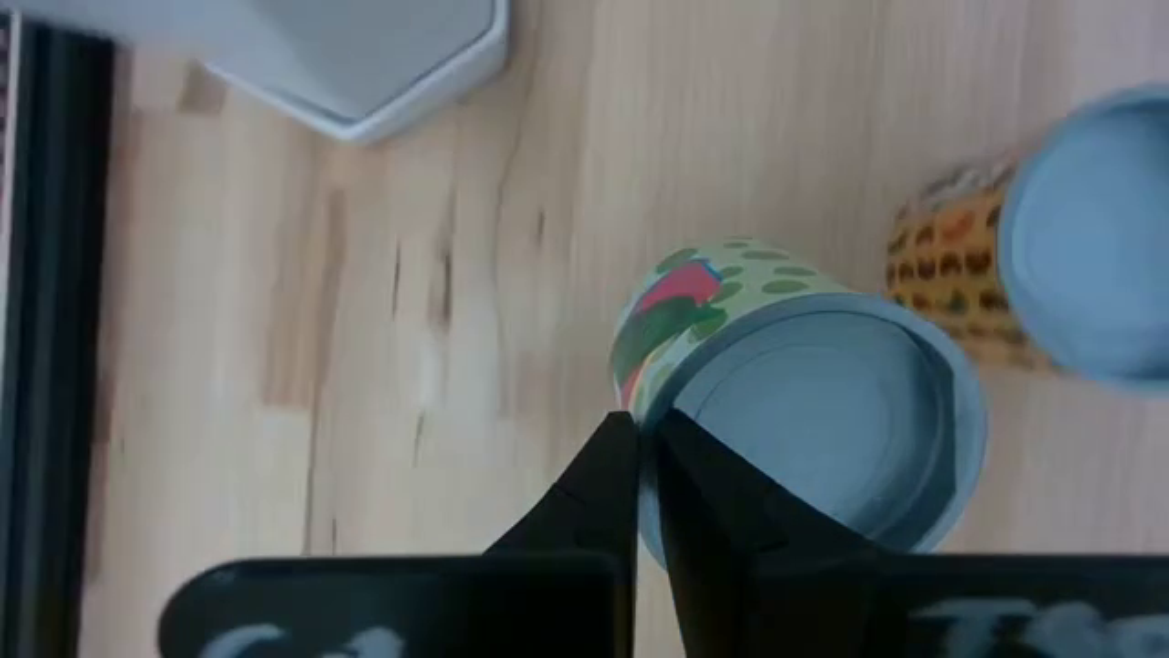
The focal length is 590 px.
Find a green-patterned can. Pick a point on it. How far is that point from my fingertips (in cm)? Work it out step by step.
Where the fingertips would meet: pixel (645, 438), depth ≈ 11.0 cm
Green-patterned can: pixel (822, 381), depth ≈ 11.5 cm
Ahead = object depth - fingertip depth = 11.5 - 11.0 = 0.5 cm
Right of the fingertips ≈ 3.5 cm
Down from the fingertips ≈ -1.0 cm
Straight-line distance = √(ahead² + right² + down²) = √(0.5² + 3.5² + (-1.0)²) = 3.7 cm
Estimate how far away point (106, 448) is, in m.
0.249
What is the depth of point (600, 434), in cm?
9.5
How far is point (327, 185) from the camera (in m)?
0.239
